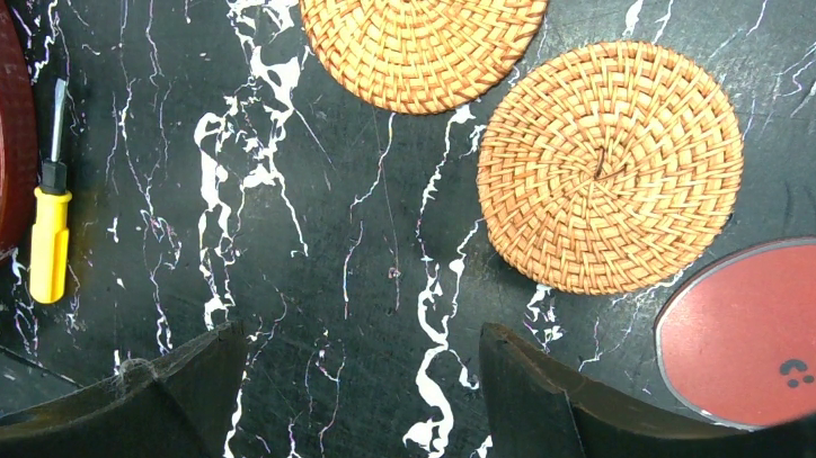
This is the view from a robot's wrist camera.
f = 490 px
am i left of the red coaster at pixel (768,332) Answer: yes
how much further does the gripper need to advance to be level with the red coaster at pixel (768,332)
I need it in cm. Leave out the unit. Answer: 2.1
